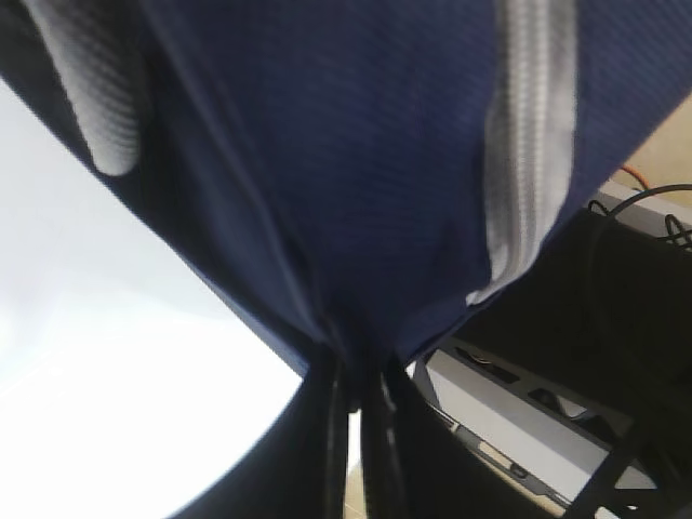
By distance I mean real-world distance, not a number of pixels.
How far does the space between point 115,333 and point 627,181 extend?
0.96 metres

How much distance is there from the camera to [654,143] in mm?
999

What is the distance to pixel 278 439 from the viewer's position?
7.9 centimetres

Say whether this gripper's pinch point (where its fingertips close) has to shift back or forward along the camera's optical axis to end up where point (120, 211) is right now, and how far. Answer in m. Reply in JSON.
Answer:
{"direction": "forward", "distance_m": 0.160}

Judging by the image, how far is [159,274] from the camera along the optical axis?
11.27 inches

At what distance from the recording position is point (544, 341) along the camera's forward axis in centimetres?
62.8

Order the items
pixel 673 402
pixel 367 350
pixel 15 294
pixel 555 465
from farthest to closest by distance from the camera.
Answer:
pixel 555 465
pixel 673 402
pixel 15 294
pixel 367 350

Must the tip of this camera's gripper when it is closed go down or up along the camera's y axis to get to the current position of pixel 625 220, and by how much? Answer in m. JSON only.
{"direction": "up", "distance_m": 0.060}

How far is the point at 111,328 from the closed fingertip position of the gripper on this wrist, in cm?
21.0

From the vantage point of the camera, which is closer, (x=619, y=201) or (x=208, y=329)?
(x=208, y=329)

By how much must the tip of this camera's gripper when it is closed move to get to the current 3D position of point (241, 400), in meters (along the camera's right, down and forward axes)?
(-0.061, 0.057, 0.178)

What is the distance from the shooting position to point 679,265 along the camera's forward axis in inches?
23.28

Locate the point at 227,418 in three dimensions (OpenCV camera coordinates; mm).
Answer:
(-66, 99, 299)

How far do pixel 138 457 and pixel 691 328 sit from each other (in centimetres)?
53.3

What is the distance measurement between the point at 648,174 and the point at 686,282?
0.49 m

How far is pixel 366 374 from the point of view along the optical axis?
0.10 metres

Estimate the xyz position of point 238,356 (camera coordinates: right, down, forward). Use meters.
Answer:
(-0.060, 0.064, 0.296)

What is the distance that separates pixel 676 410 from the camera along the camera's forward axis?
1.704 ft

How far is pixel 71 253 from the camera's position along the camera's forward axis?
11.03 inches

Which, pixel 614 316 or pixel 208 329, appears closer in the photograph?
pixel 208 329

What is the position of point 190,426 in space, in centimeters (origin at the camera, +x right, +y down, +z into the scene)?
(-8.6, 10.2, 29.7)

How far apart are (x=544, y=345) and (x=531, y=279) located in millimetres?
92

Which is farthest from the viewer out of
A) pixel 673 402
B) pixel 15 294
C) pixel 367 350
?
pixel 673 402

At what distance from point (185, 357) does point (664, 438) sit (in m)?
0.47

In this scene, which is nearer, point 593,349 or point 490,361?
point 593,349

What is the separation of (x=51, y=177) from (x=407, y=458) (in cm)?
26.4

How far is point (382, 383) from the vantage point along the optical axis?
9.6 cm
